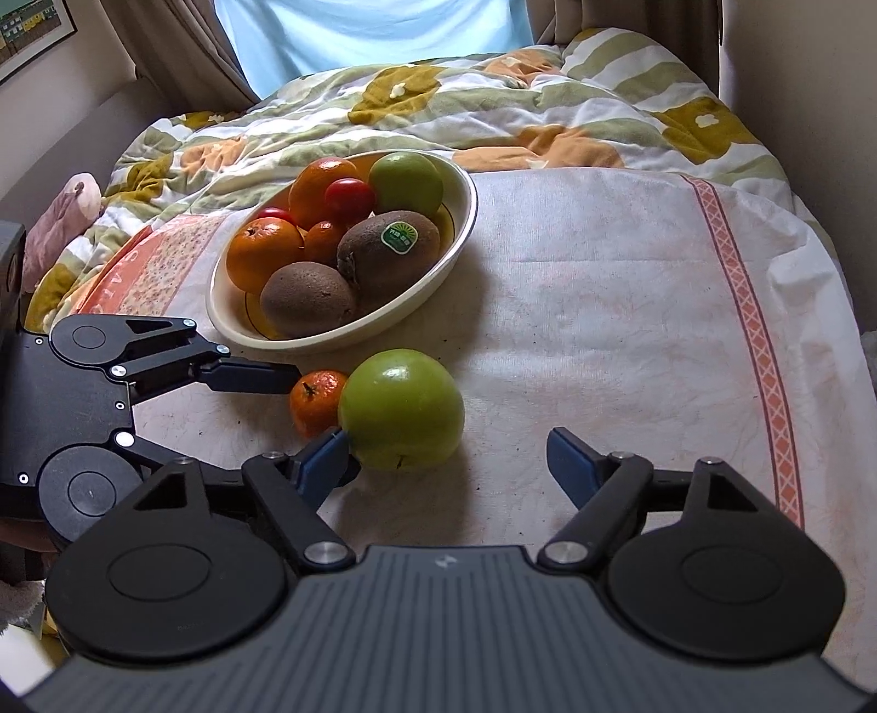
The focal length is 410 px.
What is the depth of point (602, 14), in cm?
78.3
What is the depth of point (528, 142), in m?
0.66
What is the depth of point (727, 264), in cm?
21.3
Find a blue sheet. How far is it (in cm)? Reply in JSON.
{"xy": [281, 40], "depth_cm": 120.5}
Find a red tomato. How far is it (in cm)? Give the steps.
Location: (348, 199)
Endpoints: (331, 213), (369, 186)
Size in the image = sqrt((369 - 331)^2 + (213 - 186)^2) = 47 px
Physical size: about 3.0 cm
Distance = focal length * physical size / size in the image = 410 * 3.0 / 47 = 26.2 cm
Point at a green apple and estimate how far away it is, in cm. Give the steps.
Location: (400, 409)
Endpoints: (339, 418), (462, 400)
Size in the image = sqrt((462 - 339)^2 + (418 - 400)^2) = 124 px
Physical size: about 5.1 cm
Distance = focal length * physical size / size in the image = 410 * 5.1 / 124 = 16.9 cm
